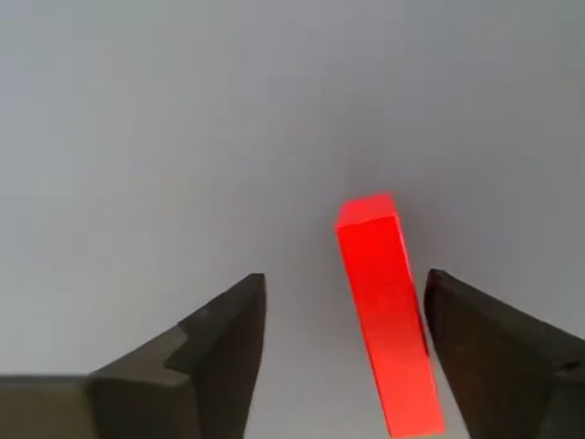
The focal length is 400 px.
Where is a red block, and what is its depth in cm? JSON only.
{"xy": [385, 310], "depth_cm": 9.9}
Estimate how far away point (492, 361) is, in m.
0.07
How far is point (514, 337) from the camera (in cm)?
6.6
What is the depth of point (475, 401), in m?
0.08
